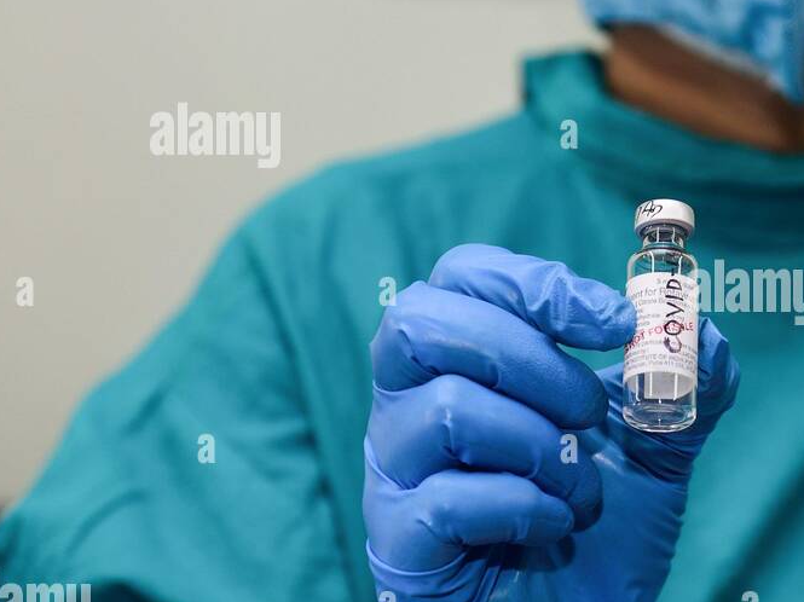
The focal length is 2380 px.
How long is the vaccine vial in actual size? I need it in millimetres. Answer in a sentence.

Measured along its longest side, the vaccine vial is about 55 millimetres.

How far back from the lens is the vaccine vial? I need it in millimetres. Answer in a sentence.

The distance between the lens and the vaccine vial is 554 millimetres.

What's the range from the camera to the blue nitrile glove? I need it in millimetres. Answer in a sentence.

The distance between the lens and the blue nitrile glove is 557 millimetres.

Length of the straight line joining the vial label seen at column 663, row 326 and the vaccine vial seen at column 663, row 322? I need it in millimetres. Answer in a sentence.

distance from the vial label seen at column 663, row 326 to the vaccine vial seen at column 663, row 322 is roughly 1 millimetre

